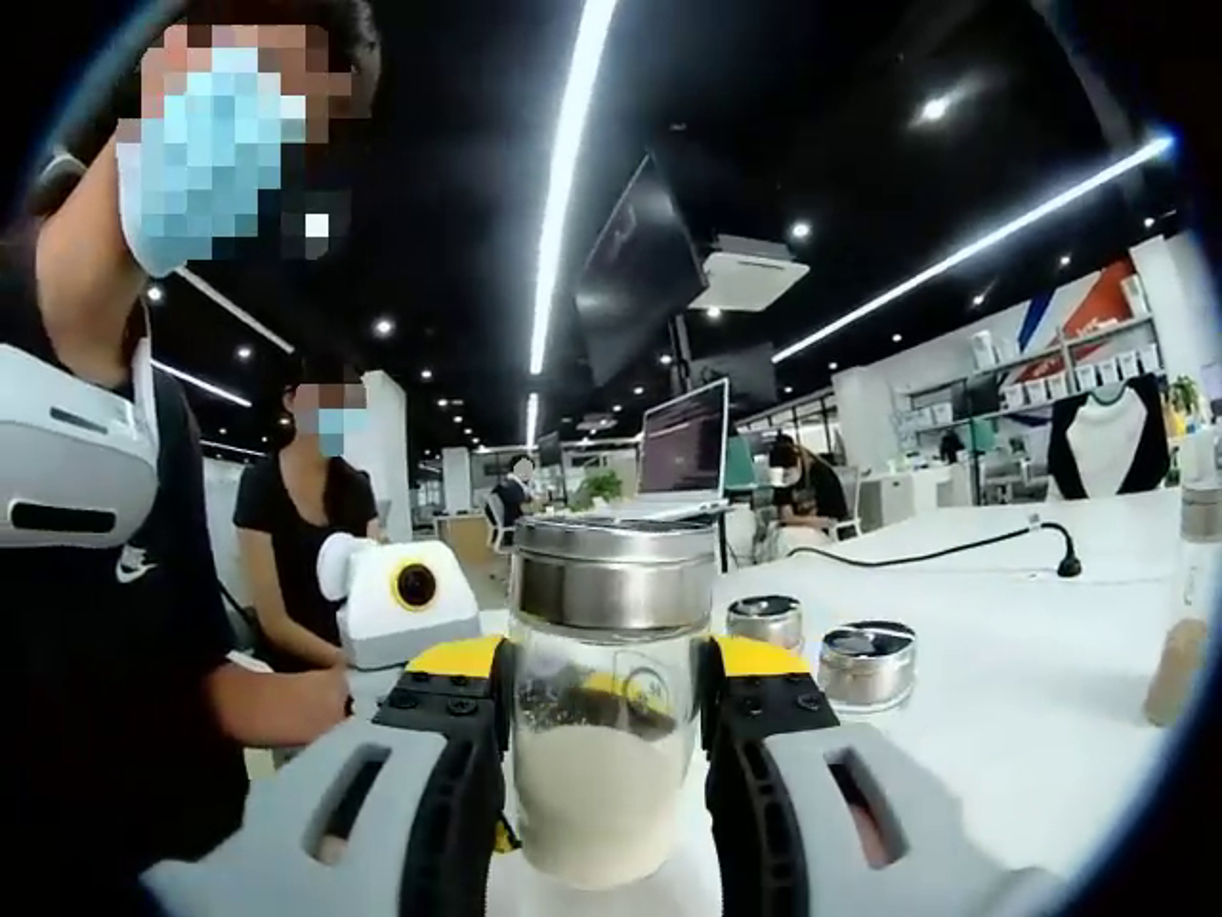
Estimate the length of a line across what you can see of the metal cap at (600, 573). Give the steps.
True size: about 4.7 cm
Edge pixels: (514, 570), (713, 579)
Size in pixels = sqrt((713 - 514)^2 + (579 - 570)^2) = 199 px
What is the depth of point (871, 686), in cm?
11.0
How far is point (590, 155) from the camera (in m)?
2.130
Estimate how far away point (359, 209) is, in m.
2.151
